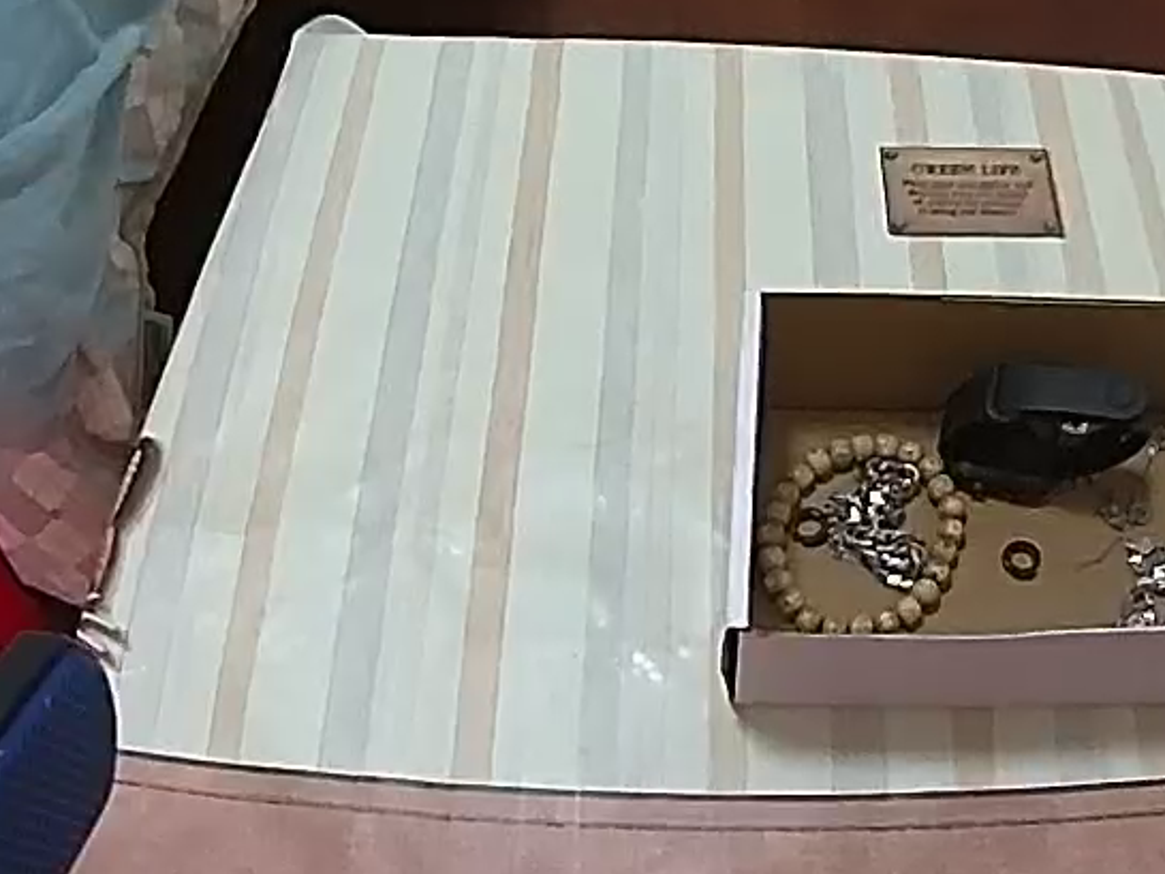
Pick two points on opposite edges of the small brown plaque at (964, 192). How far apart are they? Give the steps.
Physical span ≈ 7.5 cm
Endpoints: (883, 192), (1054, 192)
Span in pixels = 1054 − 883 = 171 px
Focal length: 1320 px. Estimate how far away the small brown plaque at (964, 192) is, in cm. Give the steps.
Distance from the camera = focal length × physical span ÷ span in pixels = 1320 × 7.5 ÷ 171 = 57.9 cm
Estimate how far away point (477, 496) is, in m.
0.46
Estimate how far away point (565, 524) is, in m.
0.46
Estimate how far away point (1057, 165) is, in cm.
54.9
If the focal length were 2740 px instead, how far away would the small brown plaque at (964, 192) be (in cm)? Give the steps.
Distance from the camera = focal length × physical span ÷ span in pixels = 2740 × 7.5 ÷ 171 = 120.2 cm
